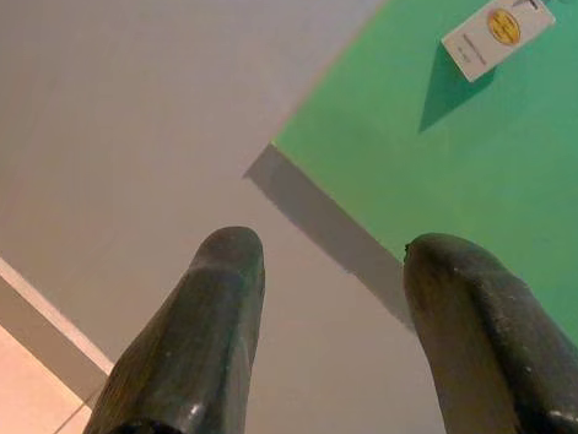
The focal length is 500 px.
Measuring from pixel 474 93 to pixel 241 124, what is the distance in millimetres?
244

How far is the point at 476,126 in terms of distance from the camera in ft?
1.489

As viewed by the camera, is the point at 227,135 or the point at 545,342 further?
the point at 227,135

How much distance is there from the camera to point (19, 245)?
2.612 ft

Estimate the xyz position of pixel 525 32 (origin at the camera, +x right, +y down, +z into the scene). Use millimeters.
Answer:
(193, -151, 398)

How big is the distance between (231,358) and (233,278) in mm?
14

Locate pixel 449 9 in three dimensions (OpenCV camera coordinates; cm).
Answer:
(13.9, -18.0, 42.4)

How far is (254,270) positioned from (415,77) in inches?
16.26

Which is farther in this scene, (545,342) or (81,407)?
(81,407)

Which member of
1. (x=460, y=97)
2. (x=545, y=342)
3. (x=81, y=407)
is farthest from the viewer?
(x=81, y=407)

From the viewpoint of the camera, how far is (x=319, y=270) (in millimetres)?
583

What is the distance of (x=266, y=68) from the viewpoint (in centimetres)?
51.4

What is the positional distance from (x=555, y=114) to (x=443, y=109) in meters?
0.095

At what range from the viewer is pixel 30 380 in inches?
31.47

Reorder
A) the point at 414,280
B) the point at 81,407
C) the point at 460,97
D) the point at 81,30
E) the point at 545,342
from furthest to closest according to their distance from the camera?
the point at 81,407 > the point at 81,30 > the point at 460,97 > the point at 414,280 > the point at 545,342

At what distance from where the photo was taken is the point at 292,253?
0.588 m

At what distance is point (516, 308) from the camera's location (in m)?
0.068

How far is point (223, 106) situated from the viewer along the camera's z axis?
1.800 feet

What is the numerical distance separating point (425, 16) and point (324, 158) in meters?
0.166

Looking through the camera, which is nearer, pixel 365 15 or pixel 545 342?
pixel 545 342

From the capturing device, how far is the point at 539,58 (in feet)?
1.364

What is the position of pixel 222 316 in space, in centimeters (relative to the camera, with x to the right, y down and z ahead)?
(-0.9, 1.3, 6.7)
